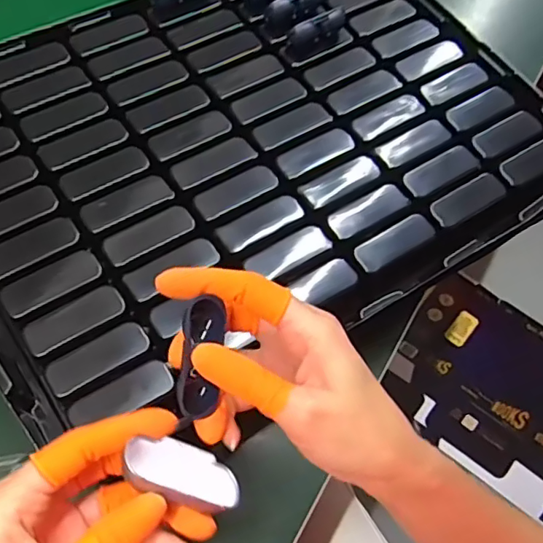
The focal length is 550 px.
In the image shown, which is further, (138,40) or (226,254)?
(138,40)

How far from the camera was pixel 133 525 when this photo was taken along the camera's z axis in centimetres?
21.3

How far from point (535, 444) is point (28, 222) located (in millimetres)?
932

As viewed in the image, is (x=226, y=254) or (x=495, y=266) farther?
(x=495, y=266)

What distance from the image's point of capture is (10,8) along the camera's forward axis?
0.623 m

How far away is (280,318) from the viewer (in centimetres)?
24.9

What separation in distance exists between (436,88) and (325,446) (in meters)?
0.461

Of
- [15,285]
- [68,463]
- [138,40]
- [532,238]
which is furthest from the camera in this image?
[532,238]

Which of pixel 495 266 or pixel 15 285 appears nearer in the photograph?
pixel 15 285

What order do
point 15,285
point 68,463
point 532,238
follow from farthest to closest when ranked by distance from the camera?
point 532,238
point 15,285
point 68,463

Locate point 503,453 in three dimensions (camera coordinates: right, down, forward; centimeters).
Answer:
(40.6, 32.4, 94.7)

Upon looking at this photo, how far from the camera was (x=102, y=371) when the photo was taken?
324 mm

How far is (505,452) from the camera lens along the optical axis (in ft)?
3.118

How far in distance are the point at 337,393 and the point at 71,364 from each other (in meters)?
0.173

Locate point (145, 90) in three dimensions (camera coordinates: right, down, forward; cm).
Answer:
(-10.0, -13.7, 45.2)

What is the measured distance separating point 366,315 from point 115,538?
224 mm

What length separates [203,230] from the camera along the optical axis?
38.6 cm

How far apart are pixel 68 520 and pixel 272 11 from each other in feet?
1.390

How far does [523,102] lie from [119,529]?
1.519ft

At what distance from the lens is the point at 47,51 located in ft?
1.519

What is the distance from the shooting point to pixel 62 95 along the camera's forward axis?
43.9cm

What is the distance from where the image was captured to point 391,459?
9.61 inches

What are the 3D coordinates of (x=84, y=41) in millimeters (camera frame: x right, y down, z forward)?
(-153, -182, 473)
